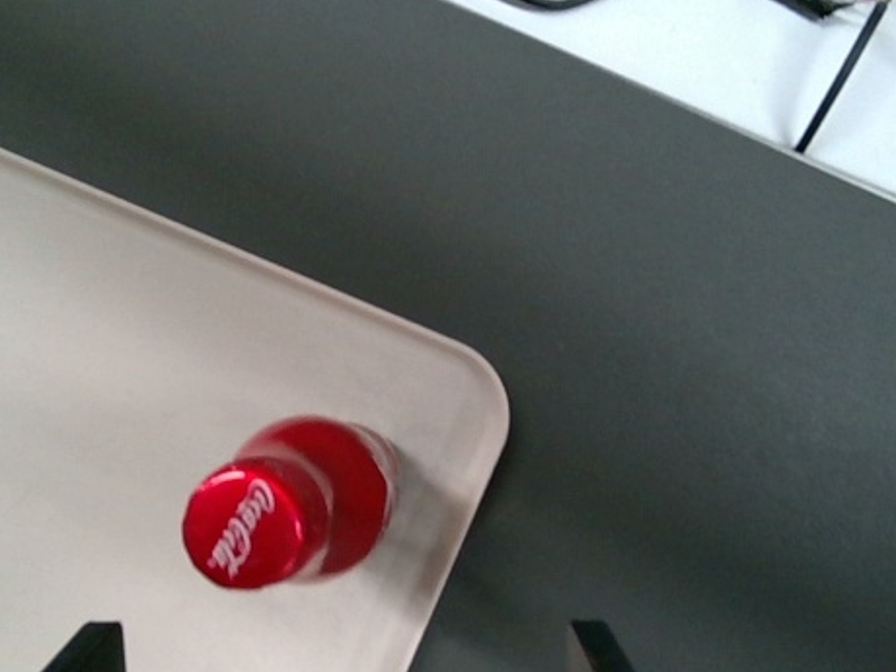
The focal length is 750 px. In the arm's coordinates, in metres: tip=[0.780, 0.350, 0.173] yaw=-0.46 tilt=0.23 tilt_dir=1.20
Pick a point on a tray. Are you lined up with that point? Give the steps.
Tray: pixel (6, 363)
Where the gripper would land: (366, 562)
Error right in the picture ≈ -0.171 m
Error up in the picture ≈ 0.082 m
Picture right, in the arm's axes = (cos(yaw), sin(yaw)) = (cos(-0.46), sin(-0.46)) = (0.896, -0.444)
Picture up, in the arm's axes = (-sin(yaw), cos(yaw)) = (0.444, 0.896)
Move = error right × picture right + error up × picture up = -0.171 × (0.896, -0.444) + 0.082 × (0.444, 0.896) = (-0.117, 0.149) m
New position = tip + move = (0.780, 0.350) + (-0.117, 0.149) = (0.663, 0.499) m
Length of the move = √((-0.117)² + 0.149²) = 0.189 m
Lined up (within 0.02 m)? 0.189 ≥ 0.02, so no
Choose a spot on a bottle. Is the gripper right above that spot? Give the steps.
Bottle: pixel (300, 505)
Where the gripper would land: (366, 562)
Error right in the picture ≈ -0.013 m
Error up in the picture ≈ 0.025 m
Picture right, in the arm's axes = (cos(yaw), sin(yaw)) = (cos(-0.46), sin(-0.46)) = (0.896, -0.444)
Picture up, in the arm's axes = (-sin(yaw), cos(yaw)) = (0.444, 0.896)
Move = error right × picture right + error up × picture up = -0.013 × (0.896, -0.444) + 0.025 × (0.444, 0.896) = (-0.001, 0.028) m
New position = tip + move = (0.780, 0.350) + (-0.001, 0.028) = (0.779, 0.378) m
Length of the move = √((-0.001)² + 0.028²) = 0.028 m
Lined up (within 0.02 m)? 0.028 ≥ 0.02, so no
